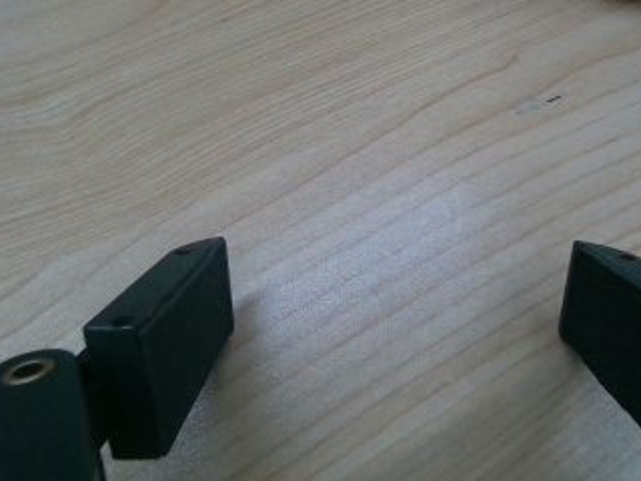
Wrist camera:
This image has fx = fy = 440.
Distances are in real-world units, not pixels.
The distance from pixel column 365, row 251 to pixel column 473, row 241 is 29mm.
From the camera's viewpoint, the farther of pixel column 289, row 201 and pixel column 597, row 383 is pixel column 289, row 201.
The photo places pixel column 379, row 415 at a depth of 95mm.
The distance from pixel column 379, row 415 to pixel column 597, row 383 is 50mm.
